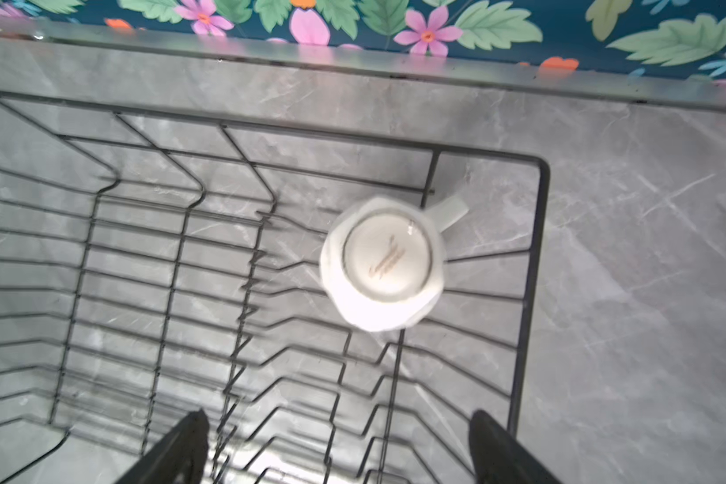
How does the arm need to move the fingertips, in the gripper frame, to reach the white faceted mug?
Head 0.027 m to the right, 0.022 m up and 0.078 m forward.
I need to center on the dish rack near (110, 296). Shift left or right?
For the dish rack, it's left.
Going 0.1 m along the direction the fingers point: short of the dish rack still?
Yes
